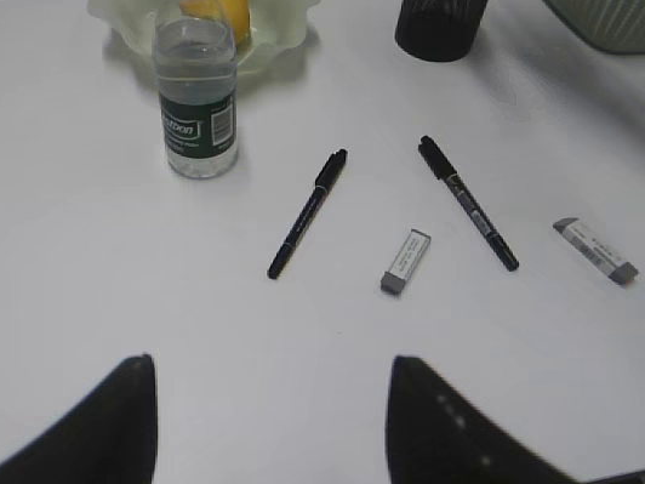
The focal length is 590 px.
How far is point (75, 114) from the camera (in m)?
0.52
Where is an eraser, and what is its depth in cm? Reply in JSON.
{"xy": [395, 278], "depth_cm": 41.7}
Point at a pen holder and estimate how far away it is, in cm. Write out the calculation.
Pixel: (444, 3)
Edges: (402, 1), (480, 19)
Size in the image = sqrt((480 - 402)^2 + (19 - 1)^2) = 80 px
Actual size: about 7.5 cm
Depth = focal length * actual size / size in the image = 590 * 7.5 / 80 = 55.3 cm
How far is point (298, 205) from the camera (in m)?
0.47
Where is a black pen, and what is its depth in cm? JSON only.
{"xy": [439, 163], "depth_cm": 49.2}
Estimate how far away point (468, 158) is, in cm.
50.7
